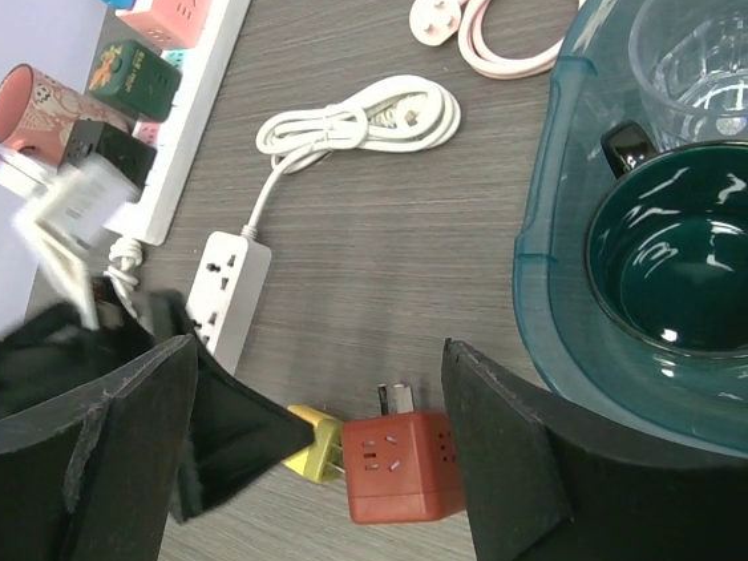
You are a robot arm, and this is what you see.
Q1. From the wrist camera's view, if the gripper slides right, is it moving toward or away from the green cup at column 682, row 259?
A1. toward

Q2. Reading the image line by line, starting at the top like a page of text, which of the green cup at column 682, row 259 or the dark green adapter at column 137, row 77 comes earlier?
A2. the dark green adapter

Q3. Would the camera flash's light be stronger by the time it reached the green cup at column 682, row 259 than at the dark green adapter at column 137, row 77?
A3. yes

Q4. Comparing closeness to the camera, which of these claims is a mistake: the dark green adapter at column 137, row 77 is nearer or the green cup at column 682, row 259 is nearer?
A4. the dark green adapter is nearer

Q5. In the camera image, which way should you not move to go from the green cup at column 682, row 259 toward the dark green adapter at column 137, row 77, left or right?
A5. right

